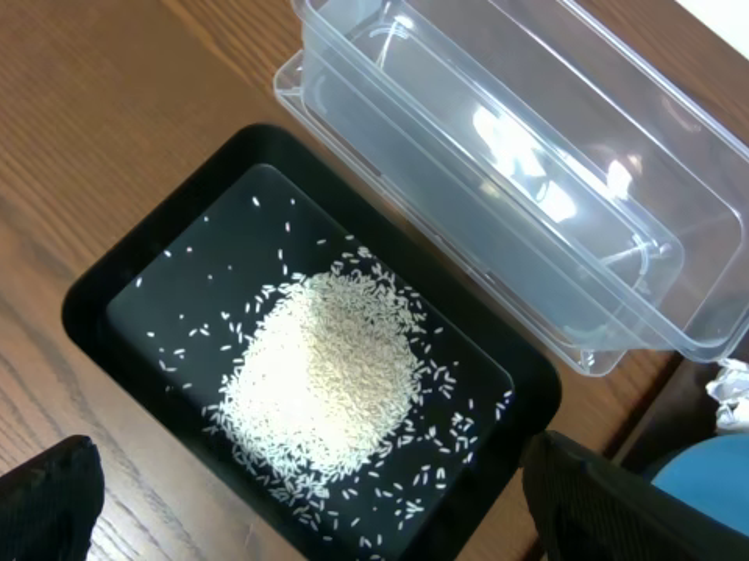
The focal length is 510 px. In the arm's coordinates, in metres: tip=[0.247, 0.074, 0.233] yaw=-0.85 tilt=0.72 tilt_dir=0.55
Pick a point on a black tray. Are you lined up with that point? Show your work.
Black tray: pixel (127, 326)
Where the gripper would land if lowered vertically: (252, 424)
Error right in the image ≈ -0.084 m
Error up in the image ≈ 0.062 m
Image right, in the arm's axes = (cos(yaw), sin(yaw)) = (cos(-0.85), sin(-0.85)) = (0.660, -0.751)
Image up, in the arm's axes = (-sin(yaw), cos(yaw)) = (0.751, 0.660)
Move = error right * image right + error up * image up = -0.084 * (0.660, -0.751) + 0.062 * (0.751, 0.660) = (-0.009, 0.104) m
New position = tip + move = (0.247, 0.074) + (-0.009, 0.104) = (0.238, 0.178) m
Length of the move = sqrt((-0.009)^2 + 0.104^2) = 0.104 m
Lined up (within 0.02 m)? 0.104 >= 0.02, so no
